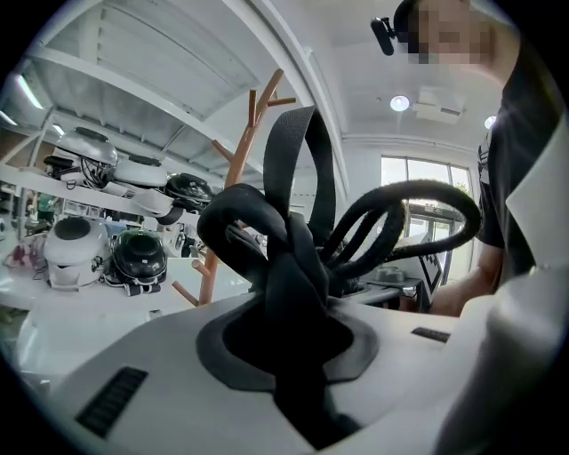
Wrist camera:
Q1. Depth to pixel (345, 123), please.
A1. I'd estimate 401.7 centimetres.

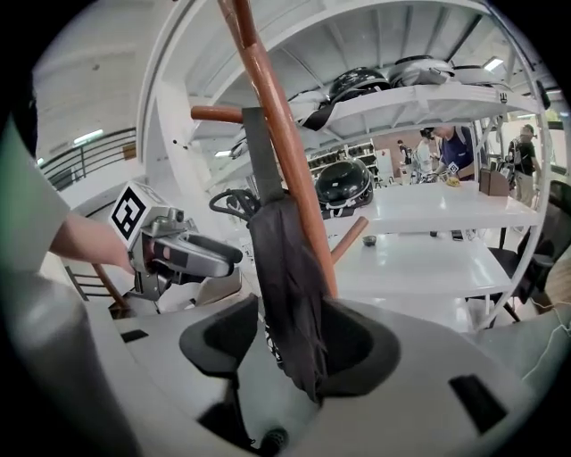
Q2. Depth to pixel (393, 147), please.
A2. I'd estimate 367.1 centimetres.

